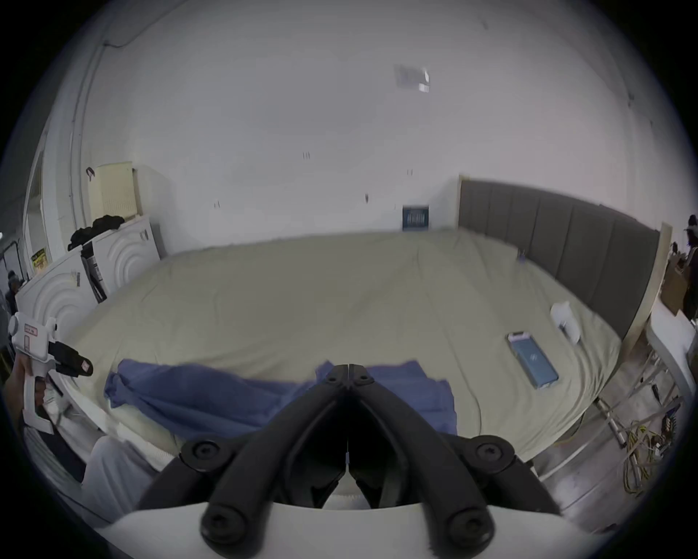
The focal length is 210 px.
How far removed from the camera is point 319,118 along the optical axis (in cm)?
95.9

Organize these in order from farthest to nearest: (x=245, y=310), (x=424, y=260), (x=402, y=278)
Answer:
1. (x=424, y=260)
2. (x=402, y=278)
3. (x=245, y=310)

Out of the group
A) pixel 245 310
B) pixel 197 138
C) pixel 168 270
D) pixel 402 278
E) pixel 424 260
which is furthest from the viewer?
pixel 197 138

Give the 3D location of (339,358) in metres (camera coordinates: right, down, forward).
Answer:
(-0.018, 0.141, 0.355)

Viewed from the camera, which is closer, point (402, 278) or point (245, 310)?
point (245, 310)

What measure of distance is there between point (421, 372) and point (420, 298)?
0.758 ft

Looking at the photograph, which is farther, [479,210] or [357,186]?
[357,186]

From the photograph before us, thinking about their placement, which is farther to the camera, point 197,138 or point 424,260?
point 197,138

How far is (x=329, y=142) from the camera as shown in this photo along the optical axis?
1.030 m

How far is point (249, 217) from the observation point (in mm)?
1203

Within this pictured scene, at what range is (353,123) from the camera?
3.213 feet

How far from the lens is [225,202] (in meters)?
1.147

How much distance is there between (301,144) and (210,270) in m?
0.861

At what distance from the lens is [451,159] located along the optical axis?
107.2 cm

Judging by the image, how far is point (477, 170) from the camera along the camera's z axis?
43.13 inches

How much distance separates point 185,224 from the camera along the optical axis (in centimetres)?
118.0

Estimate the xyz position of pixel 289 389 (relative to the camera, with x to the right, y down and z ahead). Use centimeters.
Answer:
(-9.4, 17.3, 28.9)

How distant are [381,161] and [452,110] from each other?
0.624m

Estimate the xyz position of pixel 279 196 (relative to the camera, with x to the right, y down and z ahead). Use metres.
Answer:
(-0.427, -0.513, 1.158)

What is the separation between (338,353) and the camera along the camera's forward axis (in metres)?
0.367

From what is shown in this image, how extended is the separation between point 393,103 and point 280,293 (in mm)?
1232

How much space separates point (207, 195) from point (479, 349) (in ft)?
5.269

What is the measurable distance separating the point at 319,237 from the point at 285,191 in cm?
40.7
